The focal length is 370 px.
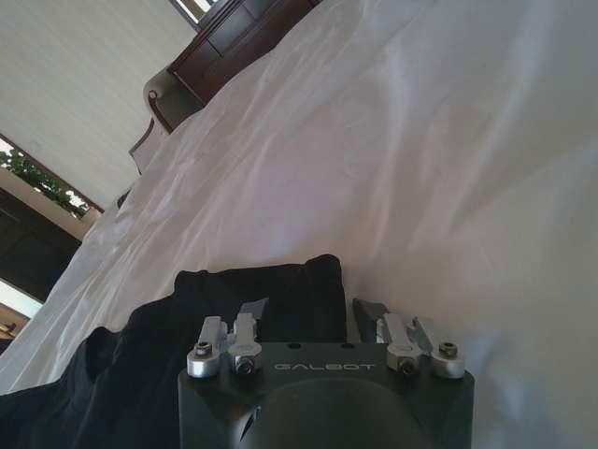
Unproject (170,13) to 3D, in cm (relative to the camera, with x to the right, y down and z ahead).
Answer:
(-99.6, -172.3, 290.2)

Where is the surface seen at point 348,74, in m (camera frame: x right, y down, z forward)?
(0.061, -0.177, 0.417)

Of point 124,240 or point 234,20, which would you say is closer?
point 124,240

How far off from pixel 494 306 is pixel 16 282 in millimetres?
4932

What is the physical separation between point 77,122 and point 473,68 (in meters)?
4.10

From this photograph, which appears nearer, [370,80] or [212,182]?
[370,80]

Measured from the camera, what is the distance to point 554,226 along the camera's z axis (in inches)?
5.26

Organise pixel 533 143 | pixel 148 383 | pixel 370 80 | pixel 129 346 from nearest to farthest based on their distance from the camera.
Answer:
pixel 533 143 → pixel 148 383 → pixel 129 346 → pixel 370 80

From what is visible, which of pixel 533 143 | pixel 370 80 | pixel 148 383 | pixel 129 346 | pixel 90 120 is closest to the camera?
pixel 533 143

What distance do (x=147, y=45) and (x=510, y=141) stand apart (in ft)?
11.55

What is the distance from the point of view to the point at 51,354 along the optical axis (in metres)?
0.54

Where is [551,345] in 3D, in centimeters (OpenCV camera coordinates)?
(8.0, 3.6, 11.3)

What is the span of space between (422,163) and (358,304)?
105 mm

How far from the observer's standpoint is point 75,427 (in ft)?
0.97

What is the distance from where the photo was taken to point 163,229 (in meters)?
0.51

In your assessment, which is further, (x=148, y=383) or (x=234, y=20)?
(x=234, y=20)

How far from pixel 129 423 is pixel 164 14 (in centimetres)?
337.6

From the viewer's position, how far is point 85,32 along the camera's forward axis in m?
3.03

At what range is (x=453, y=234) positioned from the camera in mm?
170

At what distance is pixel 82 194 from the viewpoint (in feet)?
13.50

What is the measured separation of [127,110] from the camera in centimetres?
344.3

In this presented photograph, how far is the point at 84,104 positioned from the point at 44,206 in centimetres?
176.2

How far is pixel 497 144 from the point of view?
0.19 m
